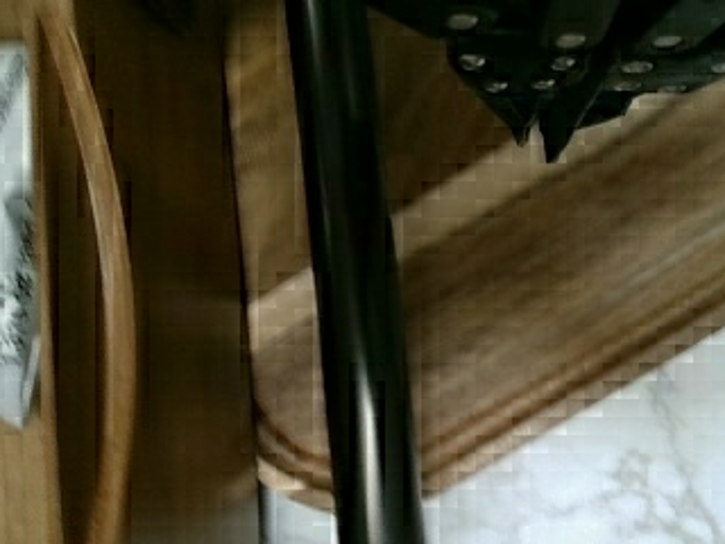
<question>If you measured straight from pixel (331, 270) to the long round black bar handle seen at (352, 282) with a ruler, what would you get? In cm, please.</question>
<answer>~0.6 cm</answer>
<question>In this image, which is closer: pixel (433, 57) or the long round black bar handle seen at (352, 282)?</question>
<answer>That would be the long round black bar handle seen at (352, 282).</answer>
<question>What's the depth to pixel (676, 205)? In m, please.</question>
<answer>Its depth is about 0.226 m.</answer>
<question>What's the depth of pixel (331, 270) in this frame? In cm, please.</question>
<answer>The camera is 17.6 cm from pixel (331, 270).</answer>
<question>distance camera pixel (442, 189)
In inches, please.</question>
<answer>Estimated at 9.5 in.</answer>
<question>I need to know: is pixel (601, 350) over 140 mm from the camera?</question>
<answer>Yes.</answer>
